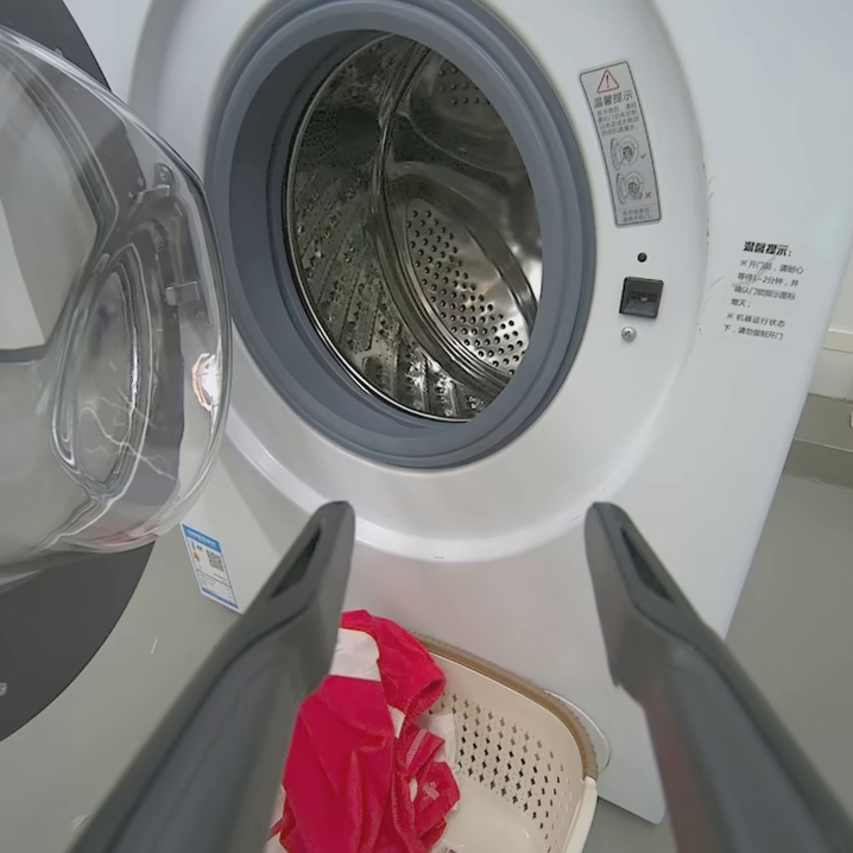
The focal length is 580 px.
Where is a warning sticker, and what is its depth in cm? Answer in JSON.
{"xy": [621, 147], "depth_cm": 31.8}
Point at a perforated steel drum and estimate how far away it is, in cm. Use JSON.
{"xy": [415, 235], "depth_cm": 82.1}
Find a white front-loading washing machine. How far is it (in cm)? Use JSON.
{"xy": [759, 140], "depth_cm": 27.1}
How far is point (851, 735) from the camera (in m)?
0.629
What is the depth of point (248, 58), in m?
0.415
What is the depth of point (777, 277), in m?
0.291
